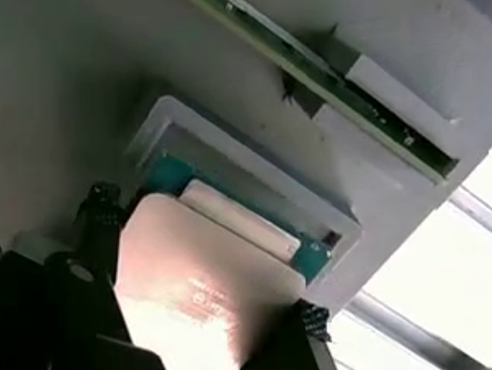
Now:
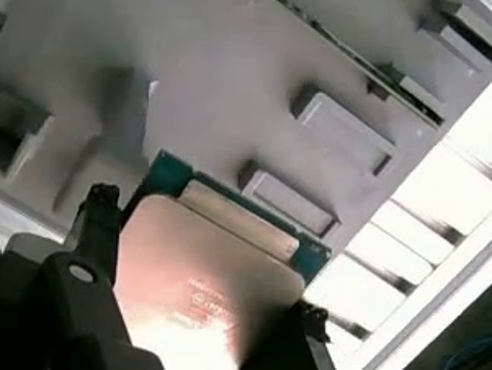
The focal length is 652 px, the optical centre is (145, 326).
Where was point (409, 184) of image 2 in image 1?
[383, 280]
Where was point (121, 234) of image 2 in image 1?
moved
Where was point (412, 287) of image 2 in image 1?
out of view
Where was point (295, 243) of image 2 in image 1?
moved
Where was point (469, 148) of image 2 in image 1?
out of view
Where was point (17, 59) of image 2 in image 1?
out of view
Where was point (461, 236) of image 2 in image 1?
out of view
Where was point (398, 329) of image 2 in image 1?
out of view
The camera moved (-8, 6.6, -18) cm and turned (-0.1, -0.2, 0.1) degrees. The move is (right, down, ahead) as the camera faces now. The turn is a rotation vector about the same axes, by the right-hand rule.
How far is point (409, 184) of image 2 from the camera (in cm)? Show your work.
Match in image 1: (383, 280)
Lens distortion: small
Without the rotation = (383, 280) rotated by (0.1, 0.2, -0.1) degrees = (386, 278)
Disparity in y = 278 - 184 = 94 px
Pixels from centre = 278 - 326 = -48 px
Depth = (focal length * move down - pixels from centre * move ahead) / disparity = (652 * 6.6 - (-48) * (-18)) / 94 = (4303.2 - 864) / 94 = 3439.2 / 94 = 36.6 cm
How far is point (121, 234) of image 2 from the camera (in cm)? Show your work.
Match in image 1: it moved, so can't triangulate
Estimated depth: about 13.9 cm
